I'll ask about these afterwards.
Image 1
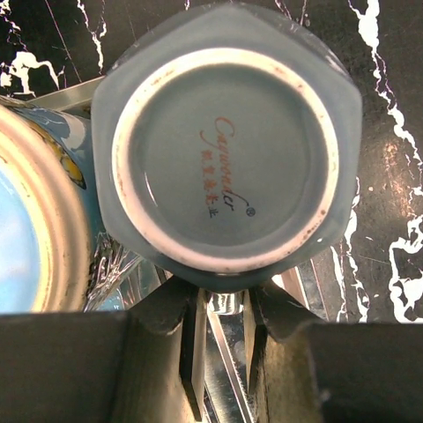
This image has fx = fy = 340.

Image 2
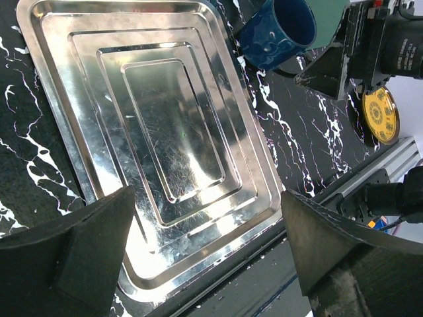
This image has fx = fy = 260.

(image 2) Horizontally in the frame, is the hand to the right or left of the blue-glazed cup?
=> left
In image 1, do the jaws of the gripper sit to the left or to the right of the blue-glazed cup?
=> right
